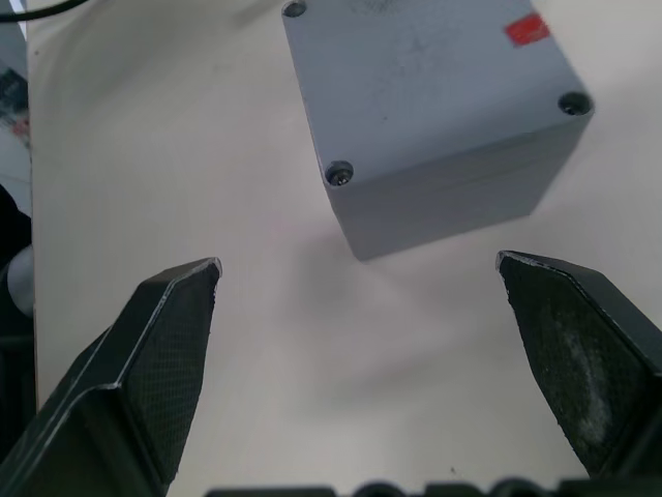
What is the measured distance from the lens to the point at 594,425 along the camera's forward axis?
2.69 inches

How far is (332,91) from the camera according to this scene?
0.401 feet

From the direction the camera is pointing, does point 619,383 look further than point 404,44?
No

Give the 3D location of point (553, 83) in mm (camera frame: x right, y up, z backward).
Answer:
(59, 42, -107)

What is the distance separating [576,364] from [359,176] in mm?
66

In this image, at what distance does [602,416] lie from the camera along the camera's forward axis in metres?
0.066

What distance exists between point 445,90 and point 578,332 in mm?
73

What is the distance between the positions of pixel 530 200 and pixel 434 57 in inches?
2.35

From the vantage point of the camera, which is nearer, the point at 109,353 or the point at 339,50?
the point at 109,353

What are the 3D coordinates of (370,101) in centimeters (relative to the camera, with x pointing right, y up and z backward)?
(1.2, 4.1, -11.8)

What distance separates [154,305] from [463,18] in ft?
0.379

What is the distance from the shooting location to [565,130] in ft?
0.350

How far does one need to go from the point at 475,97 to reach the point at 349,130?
0.035 m

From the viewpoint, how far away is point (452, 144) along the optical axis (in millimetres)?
107

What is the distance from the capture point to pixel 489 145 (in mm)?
106

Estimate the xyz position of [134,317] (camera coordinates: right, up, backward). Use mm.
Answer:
(-32, -12, -68)

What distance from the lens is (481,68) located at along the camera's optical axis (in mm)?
112

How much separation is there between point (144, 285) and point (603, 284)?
3.34 inches

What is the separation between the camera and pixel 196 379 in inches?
3.23

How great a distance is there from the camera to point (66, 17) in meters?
0.280

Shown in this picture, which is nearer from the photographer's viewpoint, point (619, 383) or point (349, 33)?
point (619, 383)
